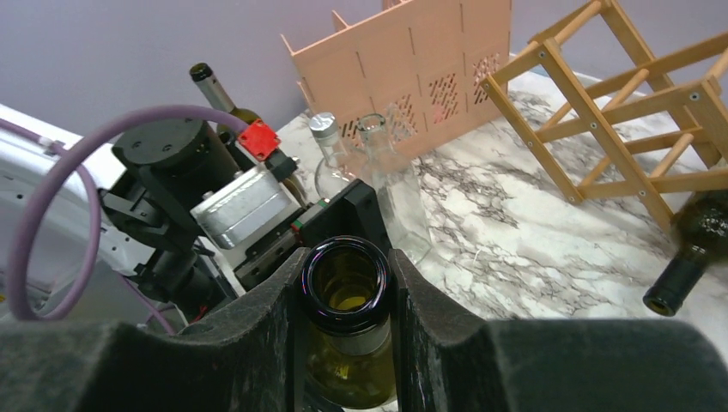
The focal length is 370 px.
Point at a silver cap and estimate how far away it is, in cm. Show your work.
Position in the image: (322, 124)
Edge pixels: (310, 129), (336, 121)
Apparent span = sqrt((336 - 310)^2 + (129 - 121)^2) = 27 px
Physical span: about 3.3 cm
Distance from the camera = focal length * physical span / apparent span = 370 * 3.3 / 27 = 45.2 cm
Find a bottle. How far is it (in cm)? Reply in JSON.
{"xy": [344, 291], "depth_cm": 13.5}
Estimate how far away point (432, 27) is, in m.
0.518
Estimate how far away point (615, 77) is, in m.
0.497
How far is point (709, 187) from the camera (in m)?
0.390
